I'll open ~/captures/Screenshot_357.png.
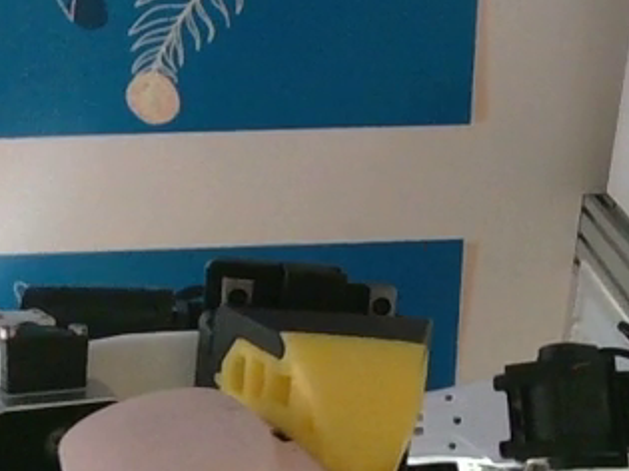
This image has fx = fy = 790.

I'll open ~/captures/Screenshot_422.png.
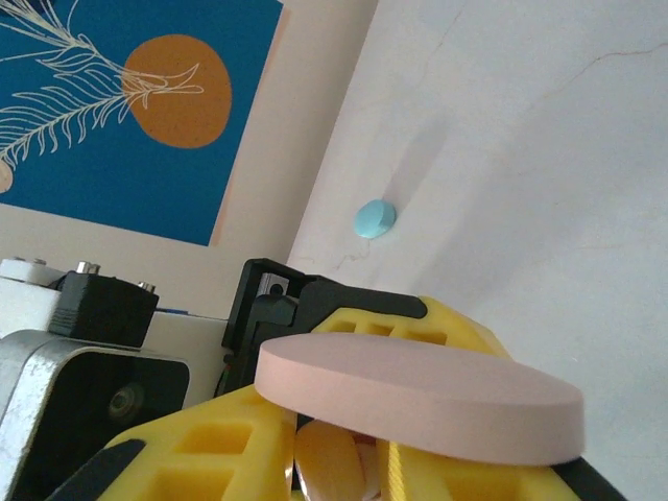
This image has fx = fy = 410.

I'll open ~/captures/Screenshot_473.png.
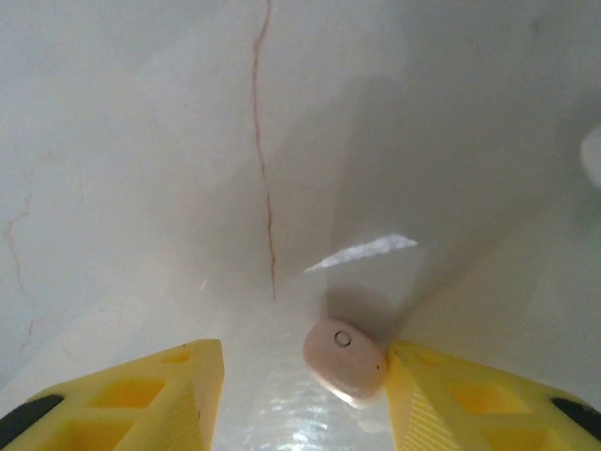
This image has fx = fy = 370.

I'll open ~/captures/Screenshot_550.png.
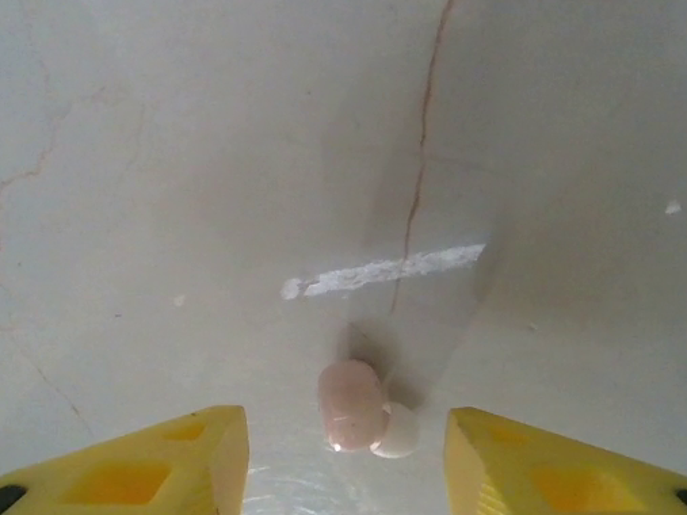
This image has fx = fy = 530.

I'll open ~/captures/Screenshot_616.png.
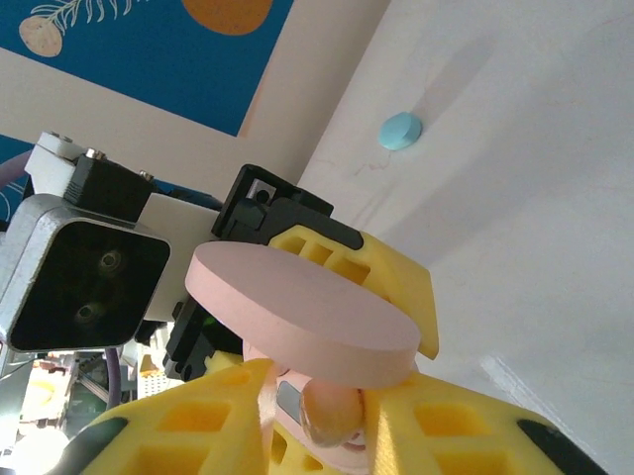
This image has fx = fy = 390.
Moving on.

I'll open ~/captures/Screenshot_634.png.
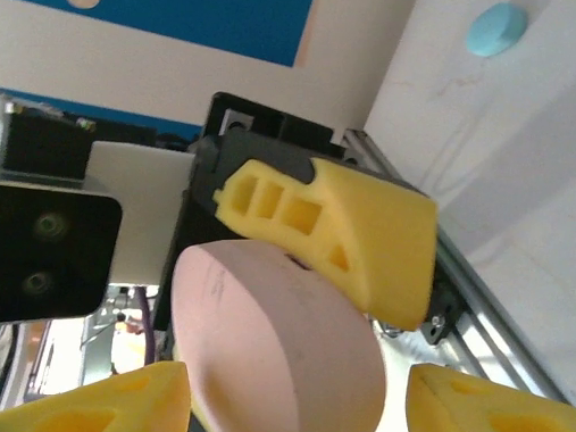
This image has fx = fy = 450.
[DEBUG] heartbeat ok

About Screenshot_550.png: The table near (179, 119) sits 101 millimetres from the camera.
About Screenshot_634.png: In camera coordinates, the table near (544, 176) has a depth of 386 millimetres.
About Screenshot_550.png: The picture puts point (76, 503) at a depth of 62 millimetres.
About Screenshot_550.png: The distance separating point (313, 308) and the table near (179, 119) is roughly 48 millimetres.
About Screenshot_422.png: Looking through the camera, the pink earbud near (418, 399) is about 57 millimetres away.
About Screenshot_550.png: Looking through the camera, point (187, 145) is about 103 millimetres away.
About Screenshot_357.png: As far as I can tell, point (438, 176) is 799 millimetres from the camera.
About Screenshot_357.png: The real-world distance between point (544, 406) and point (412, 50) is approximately 377 millimetres.
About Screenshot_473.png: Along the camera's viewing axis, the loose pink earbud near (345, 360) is 87 millimetres out.
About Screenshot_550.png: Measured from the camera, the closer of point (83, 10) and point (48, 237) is point (83, 10).
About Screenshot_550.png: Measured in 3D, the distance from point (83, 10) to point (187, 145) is 30 millimetres.
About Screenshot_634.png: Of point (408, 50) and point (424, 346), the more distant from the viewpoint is point (408, 50).
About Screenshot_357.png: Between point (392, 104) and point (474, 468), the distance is 477 millimetres.
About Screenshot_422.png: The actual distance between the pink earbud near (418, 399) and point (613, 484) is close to 322 millimetres.
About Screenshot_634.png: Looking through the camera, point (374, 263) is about 89 millimetres away.
